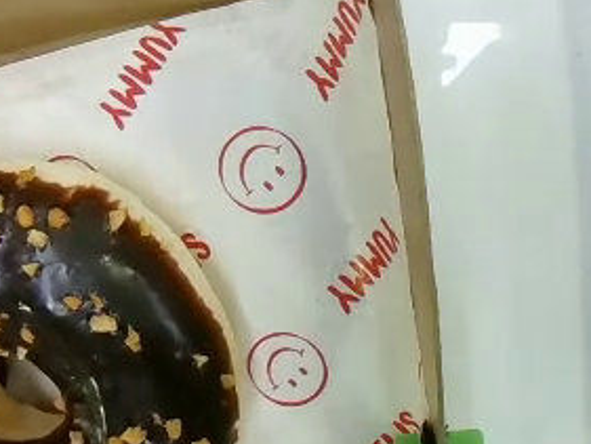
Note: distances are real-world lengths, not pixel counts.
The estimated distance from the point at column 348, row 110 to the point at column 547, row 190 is 43 millimetres.
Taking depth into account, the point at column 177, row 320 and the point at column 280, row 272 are 29 millimetres apart.
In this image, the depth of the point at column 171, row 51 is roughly 147 millimetres.
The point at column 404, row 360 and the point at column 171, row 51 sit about 80 millimetres from each other.
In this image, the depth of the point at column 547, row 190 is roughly 146 millimetres.
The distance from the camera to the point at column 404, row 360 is 159 millimetres.
